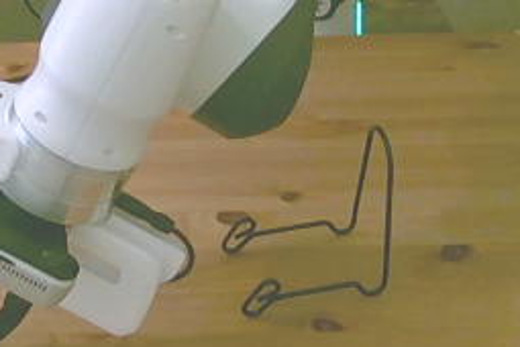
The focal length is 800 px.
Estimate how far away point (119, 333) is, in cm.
53.6
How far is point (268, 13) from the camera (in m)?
0.54
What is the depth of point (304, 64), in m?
0.54
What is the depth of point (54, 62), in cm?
44.8
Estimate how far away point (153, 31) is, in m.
0.42
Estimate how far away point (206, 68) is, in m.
0.52
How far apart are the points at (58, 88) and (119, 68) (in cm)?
4.2
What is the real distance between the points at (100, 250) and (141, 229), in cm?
2.9
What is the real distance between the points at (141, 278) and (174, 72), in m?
0.15
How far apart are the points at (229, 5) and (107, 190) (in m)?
0.15
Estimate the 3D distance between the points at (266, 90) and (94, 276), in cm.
16.5
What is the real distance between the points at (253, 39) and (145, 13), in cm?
12.0
